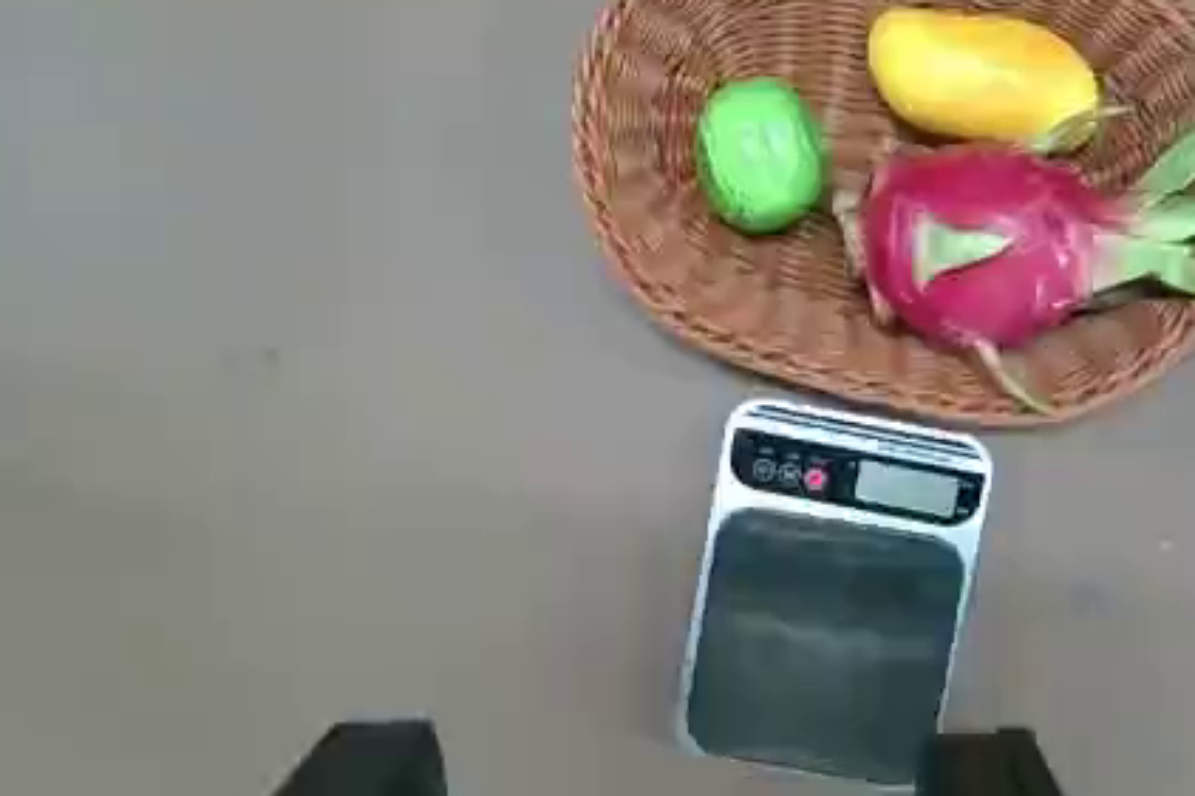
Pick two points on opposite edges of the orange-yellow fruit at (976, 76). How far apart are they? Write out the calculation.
Real size ≈ 11.6 cm
Edges: (867, 67), (1102, 87)
Size in the image = √((1102 - 867)² + (87 - 67)²) = 236 px
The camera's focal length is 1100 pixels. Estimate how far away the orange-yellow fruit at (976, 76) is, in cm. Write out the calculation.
Distance from the camera = focal length × real size / size in the image = 1100 × 11.6 / 236 = 54.1 cm
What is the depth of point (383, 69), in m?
0.610
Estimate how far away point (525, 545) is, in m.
0.629
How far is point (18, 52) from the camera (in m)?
0.616
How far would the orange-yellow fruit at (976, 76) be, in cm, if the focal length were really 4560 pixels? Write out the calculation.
Distance from the camera = focal length × real size / size in the image = 4560 × 11.6 / 236 = 224.1 cm
